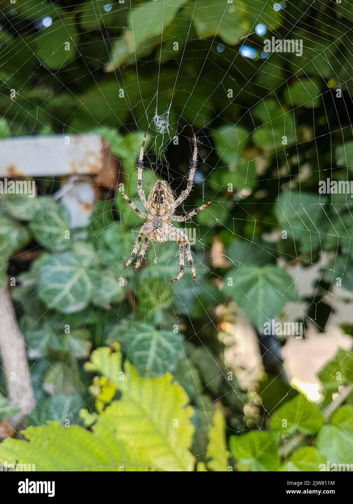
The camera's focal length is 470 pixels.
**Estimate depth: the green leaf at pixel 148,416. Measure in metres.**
0.206 m.

